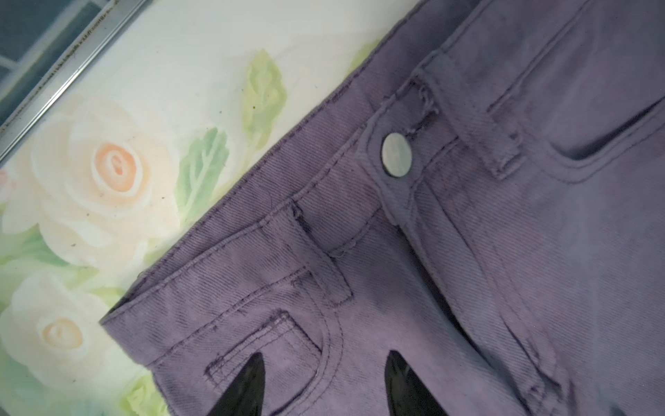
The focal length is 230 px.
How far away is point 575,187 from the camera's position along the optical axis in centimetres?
11.3

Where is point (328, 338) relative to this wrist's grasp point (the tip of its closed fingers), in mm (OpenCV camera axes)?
(3, 9, 35)

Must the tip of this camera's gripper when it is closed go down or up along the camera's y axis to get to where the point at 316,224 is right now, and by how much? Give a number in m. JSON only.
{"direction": "up", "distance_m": 0.050}

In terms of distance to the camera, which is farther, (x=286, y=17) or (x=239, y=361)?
(x=239, y=361)

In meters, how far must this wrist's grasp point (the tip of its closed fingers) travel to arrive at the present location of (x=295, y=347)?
0.044

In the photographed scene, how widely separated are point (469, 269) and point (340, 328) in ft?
0.232

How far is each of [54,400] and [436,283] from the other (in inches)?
9.00

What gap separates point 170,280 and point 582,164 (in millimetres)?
210

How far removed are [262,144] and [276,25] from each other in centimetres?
5.3

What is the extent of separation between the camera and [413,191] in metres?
0.107

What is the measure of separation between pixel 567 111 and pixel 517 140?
31mm

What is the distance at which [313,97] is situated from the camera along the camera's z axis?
11.8 cm

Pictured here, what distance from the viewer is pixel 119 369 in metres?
0.135

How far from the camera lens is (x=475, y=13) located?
98mm

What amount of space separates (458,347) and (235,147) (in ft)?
0.471

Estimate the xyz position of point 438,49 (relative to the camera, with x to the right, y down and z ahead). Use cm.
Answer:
(4.7, -6.8, 9.7)

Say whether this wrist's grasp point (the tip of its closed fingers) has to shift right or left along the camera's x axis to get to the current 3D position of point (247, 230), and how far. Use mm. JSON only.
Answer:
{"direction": "left", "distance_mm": 39}

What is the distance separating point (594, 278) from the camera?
4.68 inches

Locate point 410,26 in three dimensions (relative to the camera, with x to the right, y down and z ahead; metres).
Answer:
(0.040, -0.086, 0.109)

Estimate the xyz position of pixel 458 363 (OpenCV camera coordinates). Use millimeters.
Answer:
(64, 63, 112)

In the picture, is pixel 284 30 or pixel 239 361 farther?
pixel 239 361

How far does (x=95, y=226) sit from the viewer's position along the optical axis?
124 mm

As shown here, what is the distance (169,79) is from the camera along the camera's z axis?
0.115m

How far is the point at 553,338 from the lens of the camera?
0.116m
